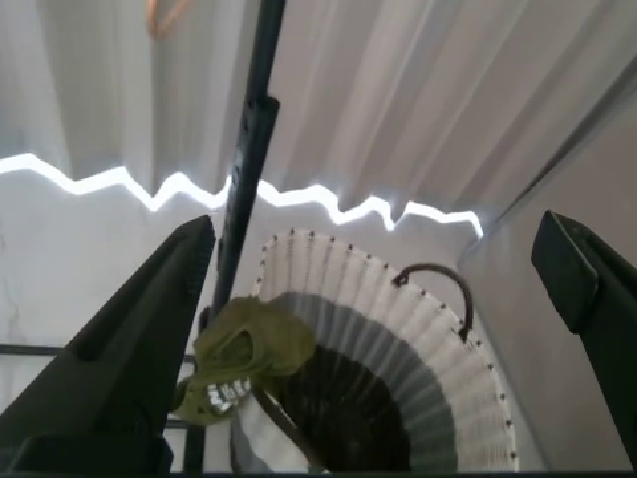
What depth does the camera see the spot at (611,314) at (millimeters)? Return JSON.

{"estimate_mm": 141}

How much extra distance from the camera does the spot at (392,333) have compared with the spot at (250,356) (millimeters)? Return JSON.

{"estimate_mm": 298}

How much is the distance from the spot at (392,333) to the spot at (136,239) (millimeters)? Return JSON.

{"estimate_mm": 753}

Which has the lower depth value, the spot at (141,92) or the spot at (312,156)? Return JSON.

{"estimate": "spot at (141,92)"}

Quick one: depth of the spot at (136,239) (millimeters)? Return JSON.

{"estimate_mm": 1182}

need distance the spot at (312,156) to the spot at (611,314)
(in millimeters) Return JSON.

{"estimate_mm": 1206}

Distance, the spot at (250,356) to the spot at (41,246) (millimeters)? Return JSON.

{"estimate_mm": 856}

